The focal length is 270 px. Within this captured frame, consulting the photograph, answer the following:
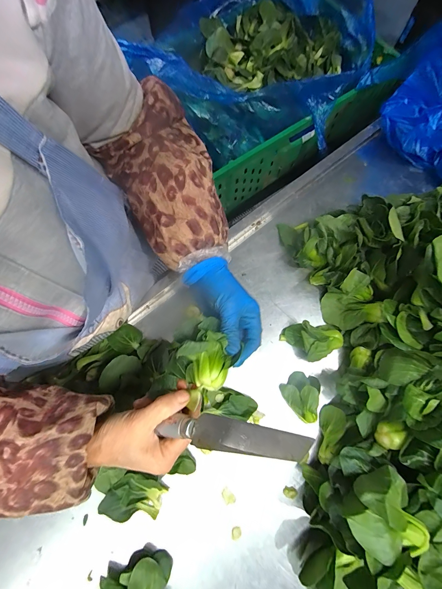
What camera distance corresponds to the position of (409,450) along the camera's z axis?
12.50 inches

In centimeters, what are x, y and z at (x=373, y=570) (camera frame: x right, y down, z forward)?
(15.6, 28.3, 27.3)

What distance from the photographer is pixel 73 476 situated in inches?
9.08

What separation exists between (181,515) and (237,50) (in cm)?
96.8

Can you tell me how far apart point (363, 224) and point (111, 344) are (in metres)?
0.425

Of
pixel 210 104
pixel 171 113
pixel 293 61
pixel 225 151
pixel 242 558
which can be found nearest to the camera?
pixel 171 113

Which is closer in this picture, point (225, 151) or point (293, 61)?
point (225, 151)

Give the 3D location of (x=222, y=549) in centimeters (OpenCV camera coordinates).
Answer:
(0.2, 35.2, 36.7)

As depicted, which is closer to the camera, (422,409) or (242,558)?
(422,409)

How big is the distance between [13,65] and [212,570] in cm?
54.8

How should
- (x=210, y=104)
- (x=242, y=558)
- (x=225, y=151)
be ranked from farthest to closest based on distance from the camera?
(x=225, y=151), (x=210, y=104), (x=242, y=558)

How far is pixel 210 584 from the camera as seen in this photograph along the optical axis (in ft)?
1.169

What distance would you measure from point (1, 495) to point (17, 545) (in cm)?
24.6

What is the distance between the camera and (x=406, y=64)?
52.7cm

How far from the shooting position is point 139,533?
37.9cm

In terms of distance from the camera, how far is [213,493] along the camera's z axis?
389mm

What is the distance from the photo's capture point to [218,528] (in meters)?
0.378

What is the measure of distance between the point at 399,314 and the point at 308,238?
0.580 feet

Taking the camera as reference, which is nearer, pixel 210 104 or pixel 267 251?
pixel 267 251

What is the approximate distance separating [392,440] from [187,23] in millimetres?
957

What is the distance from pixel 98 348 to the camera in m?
0.433

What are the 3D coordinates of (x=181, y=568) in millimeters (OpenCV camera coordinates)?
(-54, 378, 367)

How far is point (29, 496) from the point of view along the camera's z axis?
23.0 centimetres
